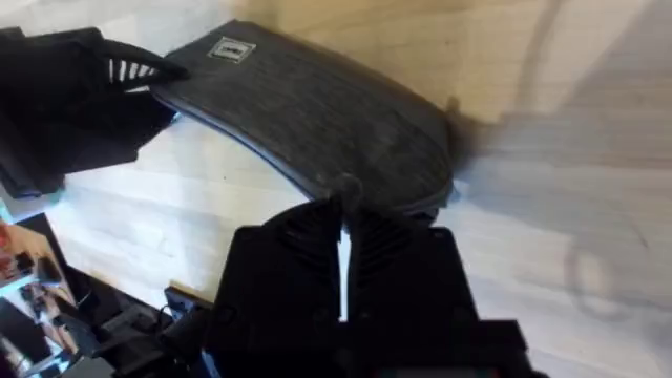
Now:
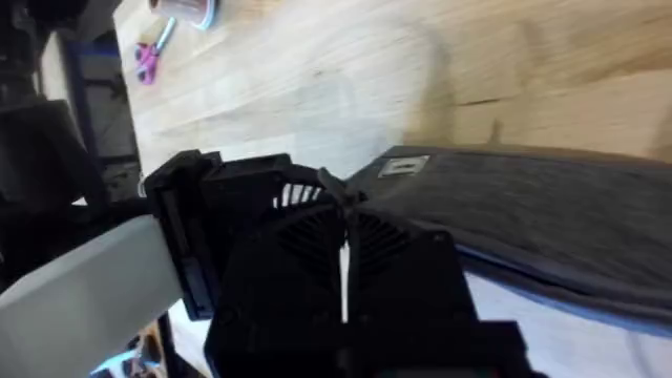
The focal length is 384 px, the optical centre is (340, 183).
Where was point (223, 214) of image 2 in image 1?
[25, 93]
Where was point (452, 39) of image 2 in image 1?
out of view
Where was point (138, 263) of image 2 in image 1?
out of view
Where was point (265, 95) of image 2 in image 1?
out of view
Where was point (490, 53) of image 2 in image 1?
out of view
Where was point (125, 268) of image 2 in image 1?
out of view
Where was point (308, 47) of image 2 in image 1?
out of view
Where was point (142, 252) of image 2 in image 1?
out of view
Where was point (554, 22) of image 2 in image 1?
out of view
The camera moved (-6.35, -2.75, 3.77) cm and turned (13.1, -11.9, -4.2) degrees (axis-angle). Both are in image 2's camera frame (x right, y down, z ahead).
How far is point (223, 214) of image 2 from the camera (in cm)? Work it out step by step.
Same point in image 1: (25, 93)
Lens distortion: small
With the camera's turn undone = (25, 93) rotated by (-13.1, 11.9, 4.2) degrees = (150, 172)
Shift in x = 150 - 223 = -73 px
Pixels from centre = 150 - 340 = -190 px
Depth = (focal length · move right - pixels from centre · move ahead) / shift = (384 · (-6.35) - (-190) · 3.77) / (-73) = (-2438.4 - (-716.3)) / (-73) = -1722.1 / (-73) = 23.6 cm
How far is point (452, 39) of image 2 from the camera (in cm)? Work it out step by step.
Same point in image 1: out of view, so can't triangulate
Estimated depth ≈ 29.2 cm
